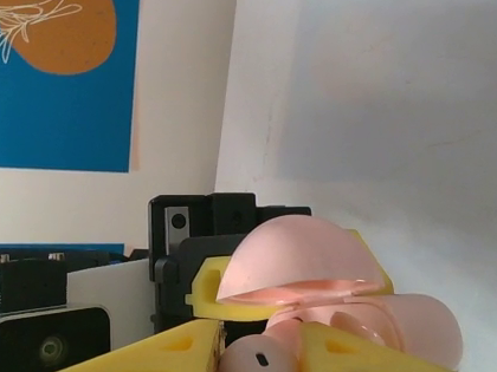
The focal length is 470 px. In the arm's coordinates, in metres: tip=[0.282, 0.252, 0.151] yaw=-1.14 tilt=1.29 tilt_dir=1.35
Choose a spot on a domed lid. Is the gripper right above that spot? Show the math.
Domed lid: pixel (297, 259)
Going straight down, the gripper lands at: (274, 341)
Gap right in the image ≈ 0.003 m
Gap up in the image ≈ 0.018 m
Image right, in the arm's axes = (cos(yaw), sin(yaw)) = (cos(-1.14), sin(-1.14)) = (0.418, -0.909)
Image up, in the arm's axes = (-sin(yaw), cos(yaw)) = (0.909, 0.418)
Move = gap right × image right + gap up × image up = 0.003 × (0.418, -0.909) + 0.018 × (0.909, 0.418) = (0.018, 0.005) m
Target = tip + move = (0.282, 0.252) + (0.018, 0.005) = (0.300, 0.257) m
Length of the move = √(0.018² + 0.005²) = 0.019 m
Lined up (within 0.02 m)? 0.019 < 0.02, so yes
